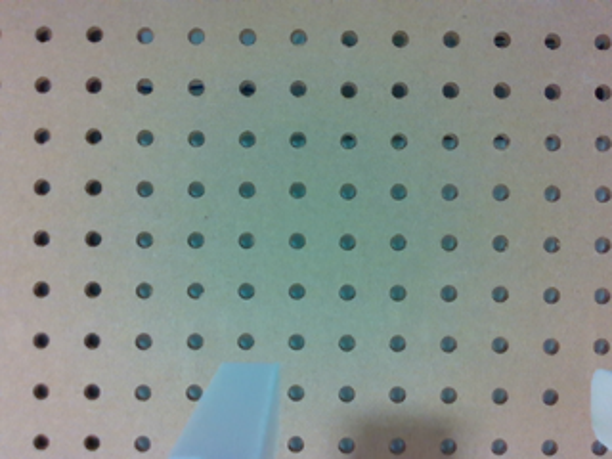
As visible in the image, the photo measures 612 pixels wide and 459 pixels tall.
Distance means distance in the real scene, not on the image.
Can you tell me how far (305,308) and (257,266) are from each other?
0.105 ft

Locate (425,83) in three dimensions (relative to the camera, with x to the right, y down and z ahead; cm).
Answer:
(5.9, -7.3, 29.5)

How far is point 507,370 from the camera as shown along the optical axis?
0.970 ft

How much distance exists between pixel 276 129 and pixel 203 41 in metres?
0.057

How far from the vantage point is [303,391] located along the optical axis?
29.6cm

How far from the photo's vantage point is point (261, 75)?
29.5 centimetres

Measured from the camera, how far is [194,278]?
295mm

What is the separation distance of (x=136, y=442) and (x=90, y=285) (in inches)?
3.24

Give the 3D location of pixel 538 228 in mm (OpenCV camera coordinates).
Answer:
(116, 0, 296)

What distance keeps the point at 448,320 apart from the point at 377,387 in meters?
0.049

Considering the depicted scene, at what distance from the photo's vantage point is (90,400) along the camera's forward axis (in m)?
0.295

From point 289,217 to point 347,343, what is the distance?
71mm

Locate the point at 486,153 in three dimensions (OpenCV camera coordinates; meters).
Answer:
(0.090, -0.037, 0.295)

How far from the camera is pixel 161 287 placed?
0.969ft

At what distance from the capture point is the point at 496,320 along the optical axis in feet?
0.970

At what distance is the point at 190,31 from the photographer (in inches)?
11.61

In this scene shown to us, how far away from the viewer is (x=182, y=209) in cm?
29.5

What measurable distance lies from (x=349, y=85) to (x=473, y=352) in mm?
148
